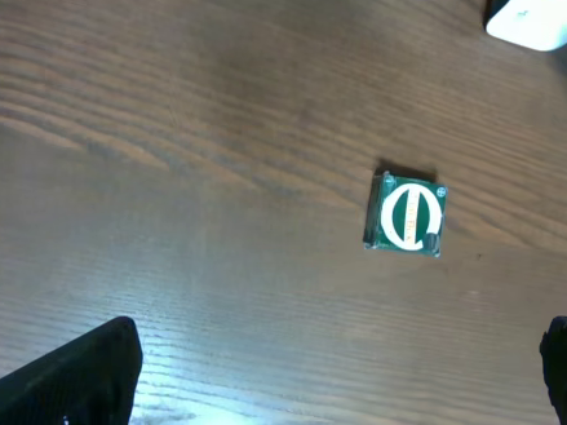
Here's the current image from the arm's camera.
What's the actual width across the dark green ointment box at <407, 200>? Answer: Roughly 6.7 centimeters.
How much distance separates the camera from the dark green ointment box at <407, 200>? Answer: Roughly 36.0 centimeters.
